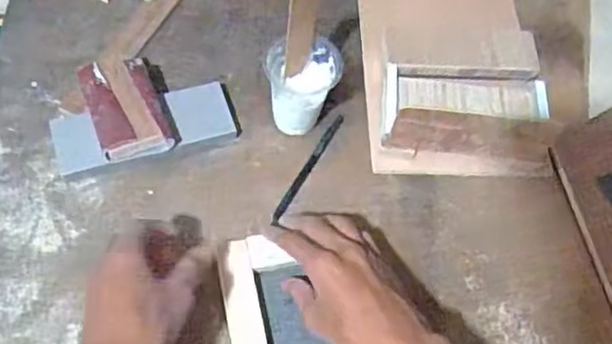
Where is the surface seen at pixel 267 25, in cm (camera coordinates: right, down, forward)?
(-4.3, -16.3, 68.7)

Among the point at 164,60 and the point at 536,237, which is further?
the point at 164,60

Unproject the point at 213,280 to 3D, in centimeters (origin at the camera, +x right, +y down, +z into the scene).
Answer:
(-8.1, 9.5, 54.0)

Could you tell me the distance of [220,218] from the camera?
585 millimetres

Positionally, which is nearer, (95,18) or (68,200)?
(68,200)

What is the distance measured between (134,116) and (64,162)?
3.05 inches

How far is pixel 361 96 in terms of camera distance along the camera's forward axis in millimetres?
658

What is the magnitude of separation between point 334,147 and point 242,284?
0.176 m

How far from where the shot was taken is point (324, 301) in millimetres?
467

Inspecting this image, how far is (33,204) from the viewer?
57.6cm

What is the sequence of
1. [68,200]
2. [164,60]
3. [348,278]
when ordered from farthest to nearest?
[164,60] → [68,200] → [348,278]

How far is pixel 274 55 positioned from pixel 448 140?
188 mm

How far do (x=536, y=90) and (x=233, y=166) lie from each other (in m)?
0.318

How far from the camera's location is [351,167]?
62.6 centimetres

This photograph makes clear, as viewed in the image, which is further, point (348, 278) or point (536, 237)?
point (536, 237)

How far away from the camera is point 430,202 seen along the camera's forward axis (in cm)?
60.7

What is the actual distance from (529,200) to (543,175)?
3.1 cm

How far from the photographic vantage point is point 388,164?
0.623 m

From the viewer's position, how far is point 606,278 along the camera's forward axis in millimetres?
589

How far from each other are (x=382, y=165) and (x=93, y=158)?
28.0cm

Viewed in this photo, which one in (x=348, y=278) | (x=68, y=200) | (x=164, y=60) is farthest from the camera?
(x=164, y=60)

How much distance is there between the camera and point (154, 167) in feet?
1.958

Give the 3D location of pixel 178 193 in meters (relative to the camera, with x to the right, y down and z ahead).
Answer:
(-0.122, 0.020, 0.590)
